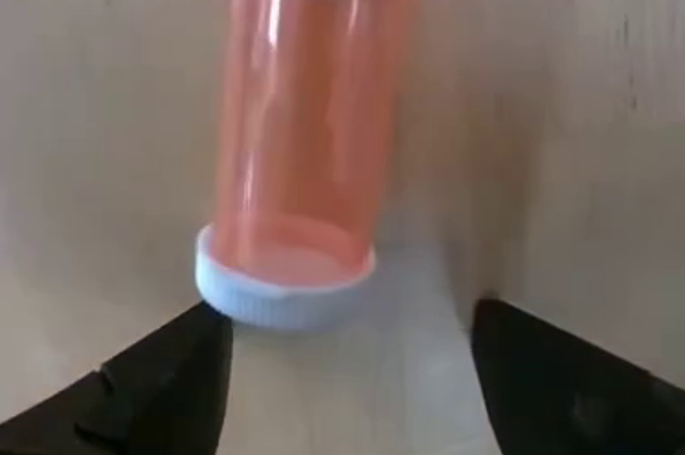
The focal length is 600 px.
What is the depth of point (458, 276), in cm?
10.1
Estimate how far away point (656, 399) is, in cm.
6.7
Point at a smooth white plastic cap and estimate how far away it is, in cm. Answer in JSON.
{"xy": [272, 307], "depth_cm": 9.1}
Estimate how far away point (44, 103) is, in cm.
9.3
